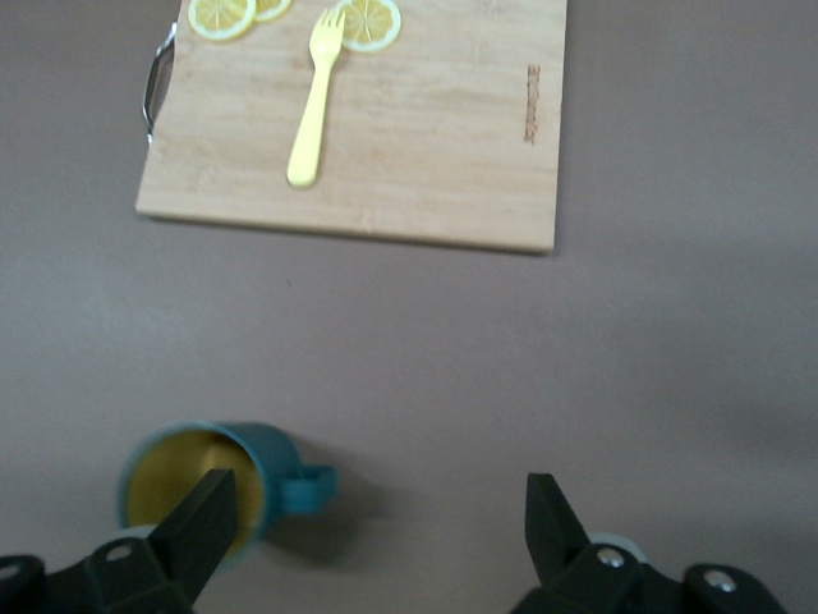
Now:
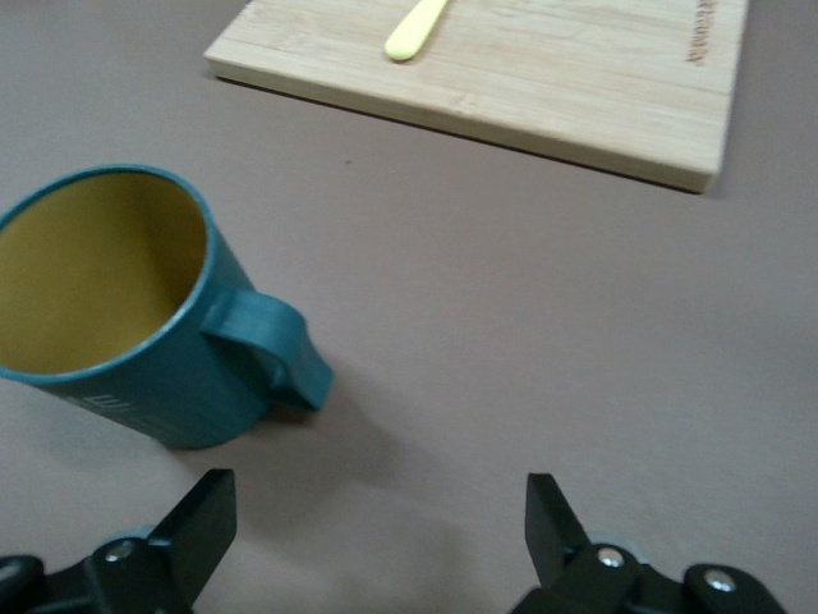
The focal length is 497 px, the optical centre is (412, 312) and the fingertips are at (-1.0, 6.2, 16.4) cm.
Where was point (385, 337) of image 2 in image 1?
[355, 420]
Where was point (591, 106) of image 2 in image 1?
[459, 203]
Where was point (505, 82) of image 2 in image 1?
[391, 191]
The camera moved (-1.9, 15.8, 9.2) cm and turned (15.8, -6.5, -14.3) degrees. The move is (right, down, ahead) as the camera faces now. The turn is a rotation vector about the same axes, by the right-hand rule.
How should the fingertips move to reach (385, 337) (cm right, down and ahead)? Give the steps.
Match in image 1: (355, 420)
Lens distortion: small
Without the rotation = (355, 420) rotated by (-15.8, 6.5, 14.3) degrees = (363, 561)
Shift in y = 561 - 337 = 224 px
Pixels from centre = 561 - 312 = 249 px
Depth = (focal length × move down - pixels from centre × move ahead) / shift = (497 × 15.8 - 249 × 9.2) / 224 = (7852.6 - 2290.8) / 224 = 5561.8 / 224 = 24.8 cm
Right of the camera = (x - centre x) × depth / focal length = (385 - 412) × 24.8 / 497 = -1.3 cm
Down from the camera = (y - centre y) × depth / focal length = (337 - 312) × 24.8 / 497 = 1.2 cm
From the fingertips = (right, down, depth) - fingertips = (-1.3, 1.2, 24.8) - (-1.0, 6.2, 16.4) = (-0.3, -5.0, 8.4) cm
Is that point where the fingertips would close? no
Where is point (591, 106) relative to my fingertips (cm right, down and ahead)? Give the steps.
Match in image 1: (459, 203)
Lens distortion: small
Without the rotation = (459, 203) rotated by (-15.8, 6.5, 14.3) degrees = (524, 362)
Shift in y = 362 - 106 = 256 px
Pixels from centre = 362 - 312 = 50 px
Depth = (focal length × move down - pixels from centre × move ahead) / shift = (497 × 15.8 - 50 × 9.2) / 256 = (7852.6 - 460) / 256 = 7392.6 / 256 = 28.9 cm
Right of the camera ≈ 10.5 cm
Down from the camera ≈ -12.1 cm
From the fingertips = (right, down, depth) - fingertips = (10.5, -12.1, 28.9) - (-1.0, 6.2, 16.4) = (11.5, -18.3, 12.5) cm
Is that point where the fingertips would close? no
